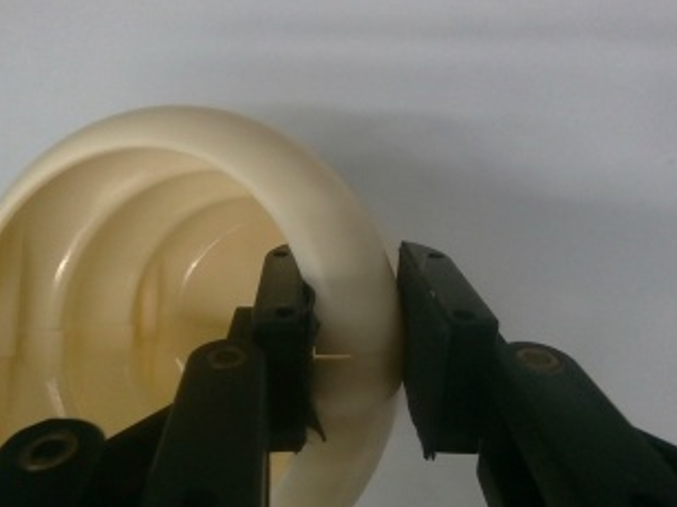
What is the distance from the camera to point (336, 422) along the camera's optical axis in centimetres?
7.9

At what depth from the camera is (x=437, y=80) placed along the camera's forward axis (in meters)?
0.20

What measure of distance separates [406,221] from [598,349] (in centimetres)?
7.9

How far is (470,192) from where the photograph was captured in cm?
18.5

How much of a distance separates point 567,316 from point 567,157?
2.27 inches

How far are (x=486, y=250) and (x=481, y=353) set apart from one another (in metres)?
0.12

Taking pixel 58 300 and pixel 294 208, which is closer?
pixel 294 208

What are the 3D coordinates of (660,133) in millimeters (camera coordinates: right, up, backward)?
(112, 42, -176)

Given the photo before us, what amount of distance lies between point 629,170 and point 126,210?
0.547 feet

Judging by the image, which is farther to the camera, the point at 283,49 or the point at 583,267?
the point at 283,49

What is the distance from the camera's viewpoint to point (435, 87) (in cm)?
19.4

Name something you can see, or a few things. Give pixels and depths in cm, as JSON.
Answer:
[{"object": "wall", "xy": [598, 155], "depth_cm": 17.8}]

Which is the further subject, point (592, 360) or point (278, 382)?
point (592, 360)

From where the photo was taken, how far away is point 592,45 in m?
0.18

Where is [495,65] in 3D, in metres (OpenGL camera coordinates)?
(0.061, 0.073, -0.191)

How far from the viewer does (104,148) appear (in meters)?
0.09

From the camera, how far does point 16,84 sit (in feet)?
0.78

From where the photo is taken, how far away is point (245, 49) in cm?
21.4
